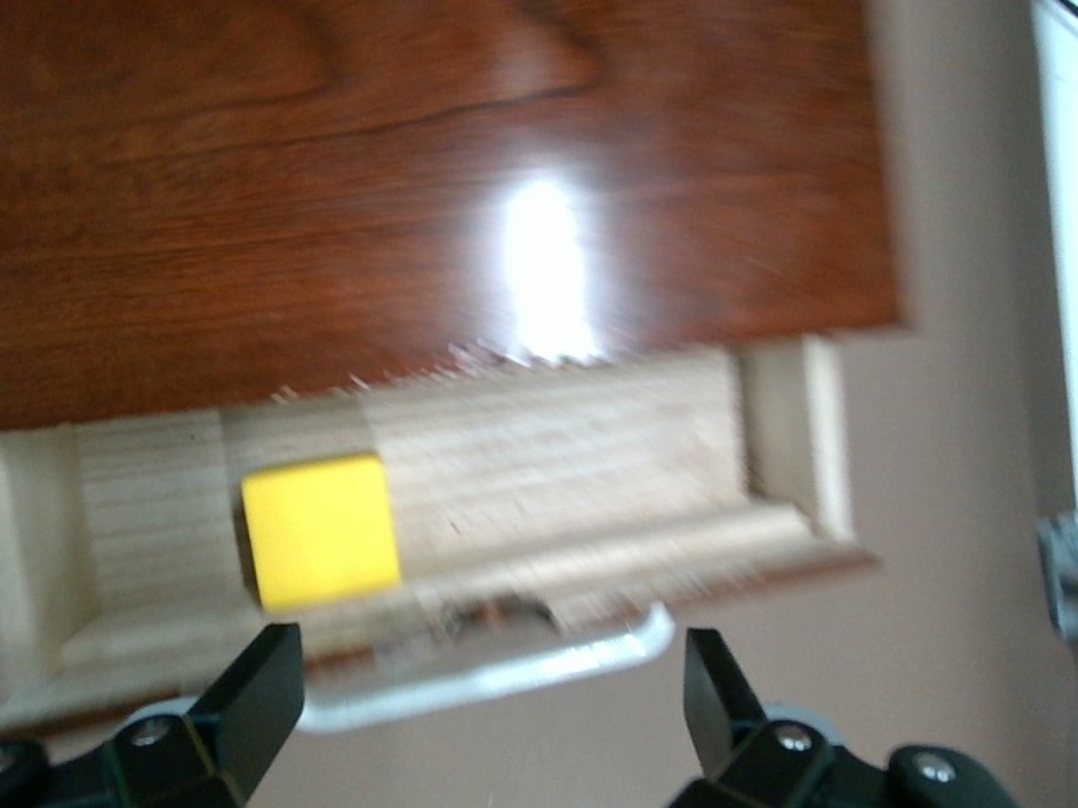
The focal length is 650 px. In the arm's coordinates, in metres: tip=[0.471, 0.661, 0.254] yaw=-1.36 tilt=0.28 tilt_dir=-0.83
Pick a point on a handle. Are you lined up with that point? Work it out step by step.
Handle: at (489, 675)
Where the gripper would land: (444, 547)
Error right in the picture ≈ 0.015 m
Error up in the picture ≈ -0.049 m
Picture right, in the arm's axes = (cos(yaw), sin(yaw)) = (cos(-1.36), sin(-1.36)) = (0.209, -0.978)
Picture up, in the arm's axes = (-sin(yaw), cos(yaw)) = (0.978, 0.209)
Move = error right * picture right + error up * picture up = 0.015 * (0.209, -0.978) + (-0.049) * (0.978, 0.209) = (-0.045, -0.025) m
New position = tip + move = (0.471, 0.661) + (-0.045, -0.025) = (0.426, 0.636) m
Length of the move = sqrt((-0.045)^2 + (-0.025)^2) = 0.051 m
Lined up (within 0.02 m)? 0.051 >= 0.02, so no
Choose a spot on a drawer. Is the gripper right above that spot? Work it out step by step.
Drawer: at (556, 455)
Where the gripper would land: (444, 547)
Error right in the picture ≈ 0.053 m
Error up in the picture ≈ 0.040 m
Picture right, in the arm's axes = (cos(yaw), sin(yaw)) = (cos(-1.36), sin(-1.36)) = (0.209, -0.978)
Picture up, in the arm's axes = (-sin(yaw), cos(yaw)) = (0.978, 0.209)
Move = error right * picture right + error up * picture up = 0.053 * (0.209, -0.978) + 0.040 * (0.978, 0.209) = (0.050, -0.043) m
New position = tip + move = (0.471, 0.661) + (0.050, -0.043) = (0.521, 0.618) m
Length of the move = sqrt(0.050^2 + (-0.043)^2) = 0.066 m
Lined up (within 0.02 m)? 0.066 >= 0.02, so no
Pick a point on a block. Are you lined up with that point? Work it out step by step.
Block: at (322, 531)
Where the gripper would land: (444, 547)
Error right in the picture ≈ -0.049 m
Error up in the picture ≈ 0.017 m
Picture right, in the arm's axes = (cos(yaw), sin(yaw)) = (cos(-1.36), sin(-1.36)) = (0.209, -0.978)
Picture up, in the arm's axes = (-sin(yaw), cos(yaw)) = (0.978, 0.209)
Move = error right * picture right + error up * picture up = -0.049 * (0.209, -0.978) + 0.017 * (0.978, 0.209) = (0.006, 0.051) m
New position = tip + move = (0.471, 0.661) + (0.006, 0.051) = (0.477, 0.712) m
Length of the move = sqrt(0.006^2 + 0.051^2) = 0.051 m
Lined up (within 0.02 m)? 0.051 >= 0.02, so no
